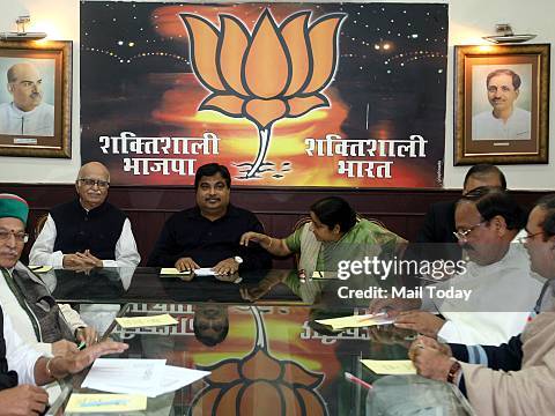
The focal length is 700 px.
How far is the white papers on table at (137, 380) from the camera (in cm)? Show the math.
Opposite edges: (93, 362), (210, 373)
Real span ~ 33.6 cm
Span in the image = sqrt((210 - 93)**2 + (373 - 362)**2) = 118 px
Depth = focal length * real span / span in the image = 700 * 33.6 / 118 = 199.3 cm
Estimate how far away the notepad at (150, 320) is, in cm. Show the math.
Opposite edges: (117, 323), (176, 319)
Real span ~ 23.6 cm
Span in the image = sqrt((176 - 117)**2 + (323 - 319)**2) = 59 px
Depth = focal length * real span / span in the image = 700 * 23.6 / 59 = 280.0 cm
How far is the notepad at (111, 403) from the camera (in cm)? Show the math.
Opposite edges: (67, 403), (147, 403)
Real span ~ 20.3 cm
Span in the image = 147 - 67 = 80 px
Depth = focal length * real span / span in the image = 700 * 20.3 / 80 = 177.6 cm
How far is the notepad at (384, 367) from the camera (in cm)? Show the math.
Opposite edges: (364, 366), (414, 366)
Real span ~ 15.3 cm
Span in the image = 414 - 364 = 50 px
Depth = focal length * real span / span in the image = 700 * 15.3 / 50 = 214.2 cm
